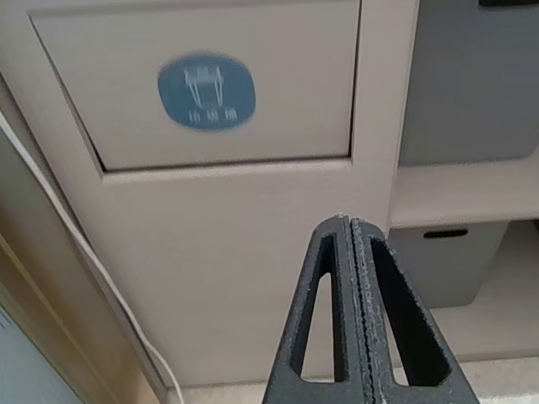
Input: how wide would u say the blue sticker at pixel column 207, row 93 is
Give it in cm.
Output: Roughly 9.8cm.
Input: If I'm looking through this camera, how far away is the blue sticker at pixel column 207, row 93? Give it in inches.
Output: 20.6in.
